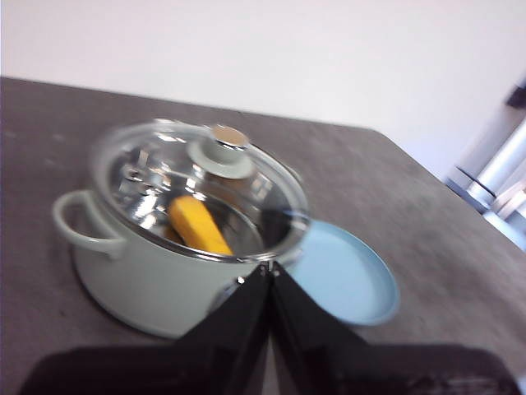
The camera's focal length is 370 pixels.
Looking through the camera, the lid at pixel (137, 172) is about 16 inches away.
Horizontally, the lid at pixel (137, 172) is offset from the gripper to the left.
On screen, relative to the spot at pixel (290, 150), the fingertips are lower.
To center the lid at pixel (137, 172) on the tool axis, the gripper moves 6 inches to the left and 2 inches down.
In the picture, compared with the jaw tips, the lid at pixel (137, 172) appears higher.
